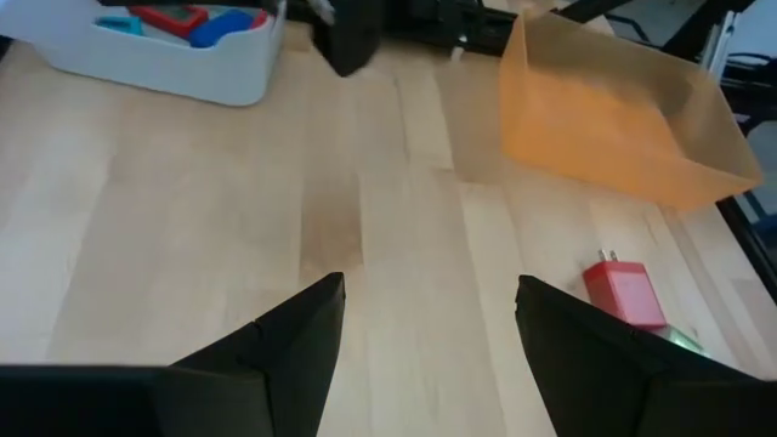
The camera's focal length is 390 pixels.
Q: After flipping this image so top swaps with bottom, is the grey plastic tray at (x=196, y=66) on the left or right?
A: left
Q: If you stood in front of the camera facing into its lens, which hand would be on the side of the red block at (x=622, y=291): left or right?
A: left
